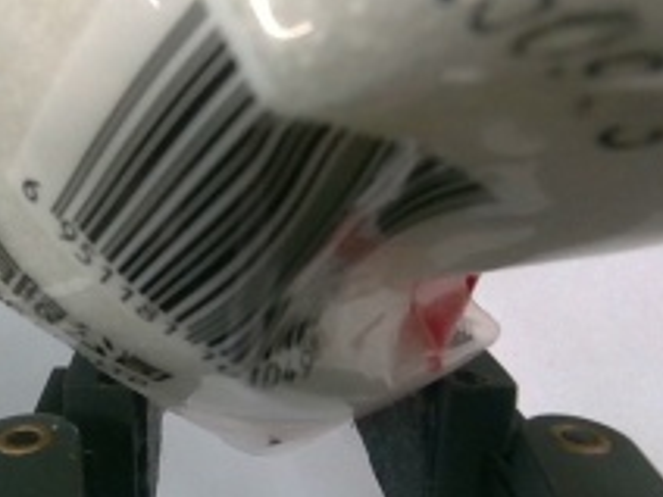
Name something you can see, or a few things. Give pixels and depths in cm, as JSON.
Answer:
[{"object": "bag", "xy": [295, 157], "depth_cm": 4.3}]

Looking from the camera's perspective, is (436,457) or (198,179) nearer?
(198,179)

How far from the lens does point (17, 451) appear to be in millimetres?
63

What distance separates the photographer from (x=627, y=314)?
0.181m

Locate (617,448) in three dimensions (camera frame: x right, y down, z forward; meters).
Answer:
(0.028, 0.020, 0.073)

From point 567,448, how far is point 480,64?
4.8 centimetres

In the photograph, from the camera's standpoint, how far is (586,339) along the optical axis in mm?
177

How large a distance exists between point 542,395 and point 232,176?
0.143 m

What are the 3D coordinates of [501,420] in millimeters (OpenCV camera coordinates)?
(18, 19, 78)

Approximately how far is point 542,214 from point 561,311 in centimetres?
14.1

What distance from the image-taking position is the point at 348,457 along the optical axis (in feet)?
0.542

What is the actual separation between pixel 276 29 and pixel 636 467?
0.056m

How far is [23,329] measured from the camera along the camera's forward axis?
0.211 metres

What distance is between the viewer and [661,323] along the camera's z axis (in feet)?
0.583

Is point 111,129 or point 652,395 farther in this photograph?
point 652,395

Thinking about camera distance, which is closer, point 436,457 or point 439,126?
point 439,126

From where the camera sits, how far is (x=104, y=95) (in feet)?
0.139

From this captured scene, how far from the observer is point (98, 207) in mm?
46
